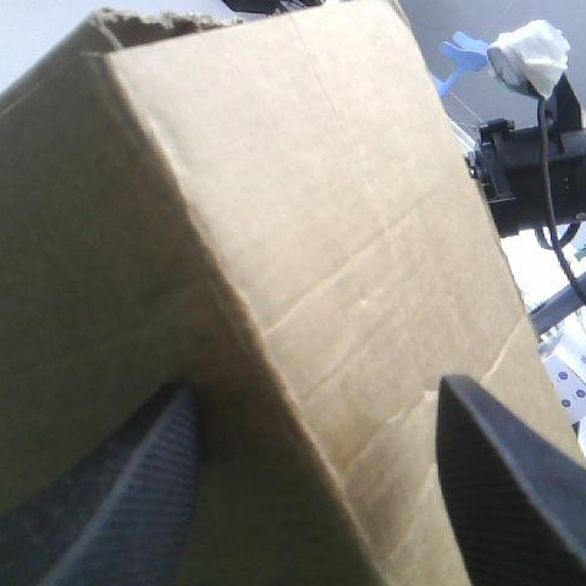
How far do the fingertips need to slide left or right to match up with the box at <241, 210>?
left: 1.5 cm
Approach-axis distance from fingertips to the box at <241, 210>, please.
1.0 cm
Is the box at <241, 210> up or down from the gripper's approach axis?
up
